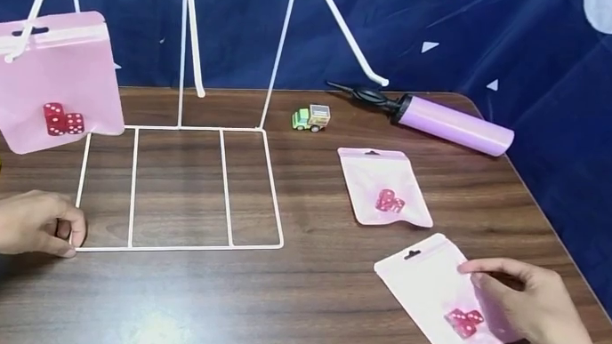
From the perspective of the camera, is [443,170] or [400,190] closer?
[400,190]

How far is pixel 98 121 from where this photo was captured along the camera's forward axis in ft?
1.16

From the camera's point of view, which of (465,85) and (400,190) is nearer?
(400,190)

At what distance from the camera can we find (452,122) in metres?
0.69

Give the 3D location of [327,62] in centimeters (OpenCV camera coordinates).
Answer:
(3.2, -19.2, 67.8)

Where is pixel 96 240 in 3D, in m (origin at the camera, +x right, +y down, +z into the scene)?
(-0.246, 0.090, 0.459)

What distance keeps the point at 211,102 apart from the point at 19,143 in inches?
13.98

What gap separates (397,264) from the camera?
55.1 cm

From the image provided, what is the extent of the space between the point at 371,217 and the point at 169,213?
26.5 cm

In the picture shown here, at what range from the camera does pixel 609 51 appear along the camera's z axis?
1.922 ft

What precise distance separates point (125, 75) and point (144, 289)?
36.3cm

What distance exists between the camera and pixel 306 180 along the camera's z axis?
0.60 metres

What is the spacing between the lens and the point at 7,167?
48.8 cm

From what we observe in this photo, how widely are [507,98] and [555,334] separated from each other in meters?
0.43

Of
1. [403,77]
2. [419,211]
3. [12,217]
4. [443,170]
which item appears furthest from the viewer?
[403,77]

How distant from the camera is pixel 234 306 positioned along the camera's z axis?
0.47 metres

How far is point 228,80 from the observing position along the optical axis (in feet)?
2.16

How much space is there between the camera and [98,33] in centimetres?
27.8

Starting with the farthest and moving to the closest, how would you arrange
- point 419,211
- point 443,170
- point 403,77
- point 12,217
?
point 403,77 > point 443,170 > point 419,211 > point 12,217

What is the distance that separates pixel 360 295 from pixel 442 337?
96mm

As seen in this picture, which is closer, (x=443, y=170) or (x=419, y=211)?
(x=419, y=211)

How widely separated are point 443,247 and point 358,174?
0.15 m

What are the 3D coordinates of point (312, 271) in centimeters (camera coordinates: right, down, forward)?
(0.7, 13.3, 52.0)
